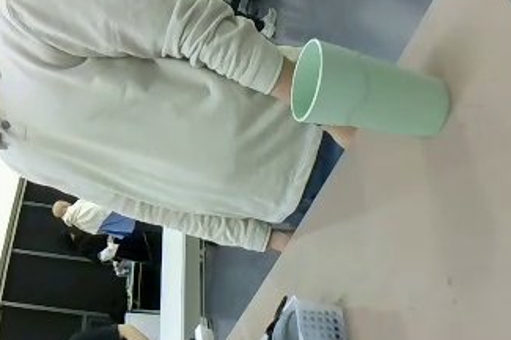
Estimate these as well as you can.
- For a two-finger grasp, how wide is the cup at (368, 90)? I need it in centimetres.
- about 7.4 cm
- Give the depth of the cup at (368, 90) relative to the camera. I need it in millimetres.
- about 558 mm
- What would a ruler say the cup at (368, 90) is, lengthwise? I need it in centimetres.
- about 17.2 cm
